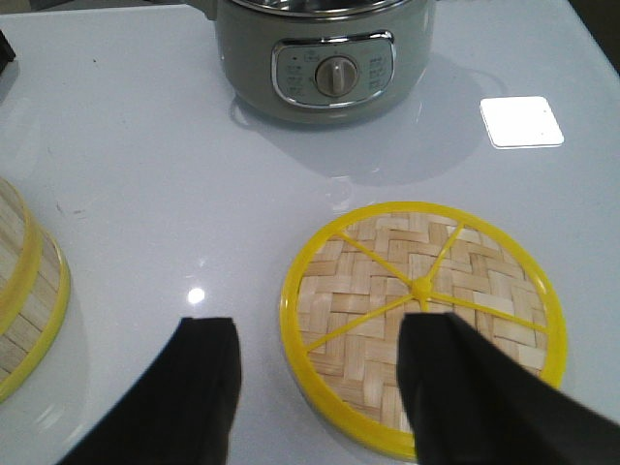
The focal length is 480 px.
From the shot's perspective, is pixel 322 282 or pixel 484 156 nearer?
pixel 322 282

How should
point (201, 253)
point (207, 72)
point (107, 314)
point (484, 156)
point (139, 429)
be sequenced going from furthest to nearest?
point (207, 72), point (484, 156), point (201, 253), point (107, 314), point (139, 429)

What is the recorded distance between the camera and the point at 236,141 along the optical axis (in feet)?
1.75

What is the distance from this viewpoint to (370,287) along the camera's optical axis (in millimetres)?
375

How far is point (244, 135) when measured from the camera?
0.54 meters

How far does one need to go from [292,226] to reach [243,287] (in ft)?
0.26

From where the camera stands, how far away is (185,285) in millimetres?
423

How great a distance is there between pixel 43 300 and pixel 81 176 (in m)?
0.17

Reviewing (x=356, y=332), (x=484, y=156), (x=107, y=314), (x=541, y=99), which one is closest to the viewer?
(x=356, y=332)

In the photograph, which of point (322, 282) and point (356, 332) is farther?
point (322, 282)

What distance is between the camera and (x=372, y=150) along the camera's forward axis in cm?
51.7

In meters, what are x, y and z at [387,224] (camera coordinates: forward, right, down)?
(0.423, 0.072, 0.003)

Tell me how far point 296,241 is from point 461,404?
14.47 inches

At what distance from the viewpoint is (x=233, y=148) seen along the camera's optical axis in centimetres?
52.7

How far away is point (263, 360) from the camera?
37.9cm

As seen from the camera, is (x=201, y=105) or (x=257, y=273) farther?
(x=201, y=105)

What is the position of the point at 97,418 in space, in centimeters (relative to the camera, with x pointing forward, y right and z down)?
(35.7, -15.5, 14.6)

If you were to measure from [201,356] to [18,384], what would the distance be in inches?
14.01

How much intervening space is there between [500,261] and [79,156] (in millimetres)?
443

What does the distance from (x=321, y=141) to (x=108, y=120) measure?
25.2 cm

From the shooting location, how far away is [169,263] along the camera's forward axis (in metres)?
0.44

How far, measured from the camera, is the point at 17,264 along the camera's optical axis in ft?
1.16

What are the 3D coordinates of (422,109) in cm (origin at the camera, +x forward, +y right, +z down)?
(55.5, 13.5, -12.9)
